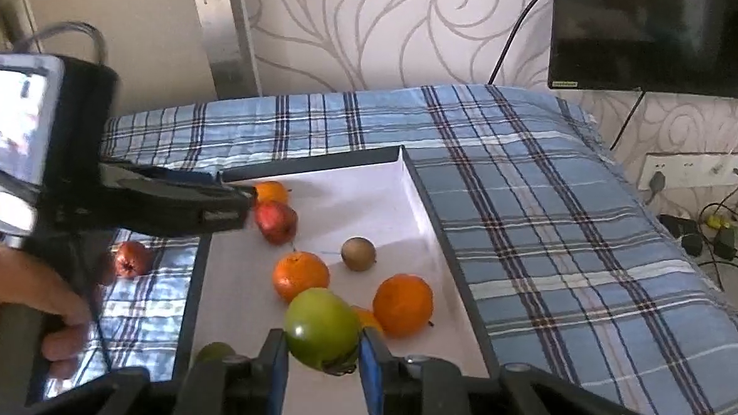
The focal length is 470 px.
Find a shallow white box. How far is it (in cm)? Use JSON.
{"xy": [412, 197], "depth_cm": 39.6}
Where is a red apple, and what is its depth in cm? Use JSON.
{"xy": [276, 221], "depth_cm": 38.2}
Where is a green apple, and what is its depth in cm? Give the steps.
Pixel: (322, 328)
Edges: (314, 368), (331, 290)
Span in pixels = √((331 - 314)² + (368 - 290)²) = 80 px
Physical span ≈ 2.5 cm
Depth = focal length · physical span / span in pixels = 470 · 2.5 / 80 = 14.7 cm
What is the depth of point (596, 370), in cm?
25.4
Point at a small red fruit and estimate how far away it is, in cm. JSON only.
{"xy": [132, 258], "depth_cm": 37.7}
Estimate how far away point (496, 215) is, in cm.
39.5
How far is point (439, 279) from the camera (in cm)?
33.5
